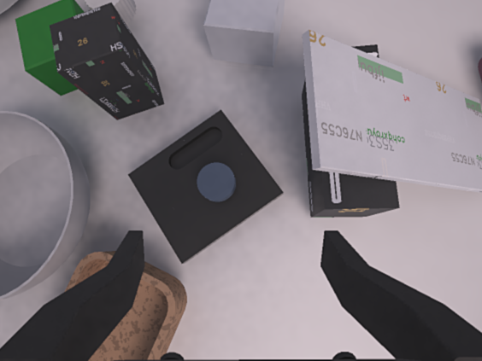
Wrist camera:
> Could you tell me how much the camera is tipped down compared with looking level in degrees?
79°.
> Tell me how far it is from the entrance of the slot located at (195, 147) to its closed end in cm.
0.5 centimeters.
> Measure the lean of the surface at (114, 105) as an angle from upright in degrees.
0°.
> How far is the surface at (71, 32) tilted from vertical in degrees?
90°.
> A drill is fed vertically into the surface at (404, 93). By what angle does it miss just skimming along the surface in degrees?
51°.
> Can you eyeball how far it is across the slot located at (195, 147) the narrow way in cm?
1.3 centimeters.
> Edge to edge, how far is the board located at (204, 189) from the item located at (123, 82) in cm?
3.2 centimeters.
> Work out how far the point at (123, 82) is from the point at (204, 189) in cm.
8.3 centimeters.
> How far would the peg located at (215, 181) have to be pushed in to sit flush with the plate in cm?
0.9 centimeters.
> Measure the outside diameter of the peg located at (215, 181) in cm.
2.4 centimeters.
